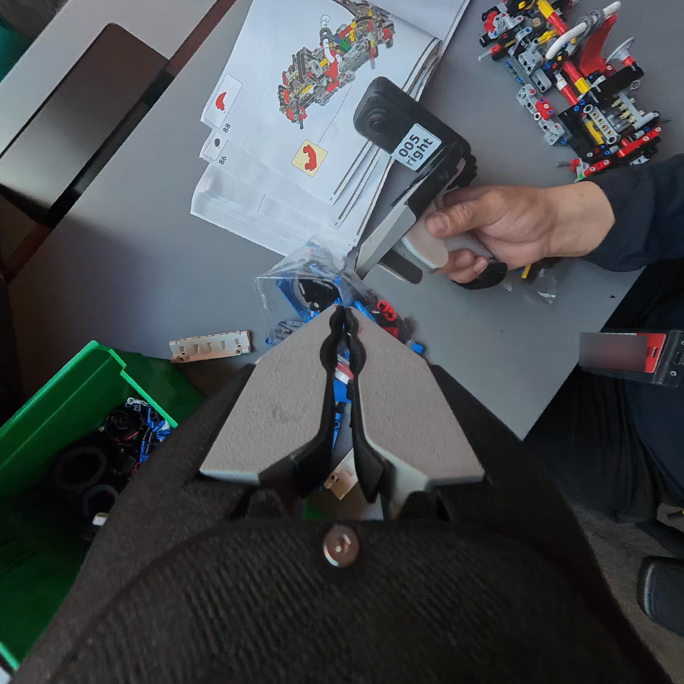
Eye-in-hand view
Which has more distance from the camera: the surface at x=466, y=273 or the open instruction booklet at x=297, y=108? the open instruction booklet at x=297, y=108
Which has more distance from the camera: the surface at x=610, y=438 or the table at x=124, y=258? the surface at x=610, y=438
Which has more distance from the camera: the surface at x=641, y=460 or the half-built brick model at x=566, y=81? the surface at x=641, y=460
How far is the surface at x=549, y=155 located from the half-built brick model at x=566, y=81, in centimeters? 8.5 centimeters
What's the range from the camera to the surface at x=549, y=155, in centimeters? 33.7 centimeters
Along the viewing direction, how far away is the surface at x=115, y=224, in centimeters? 35.4 centimeters
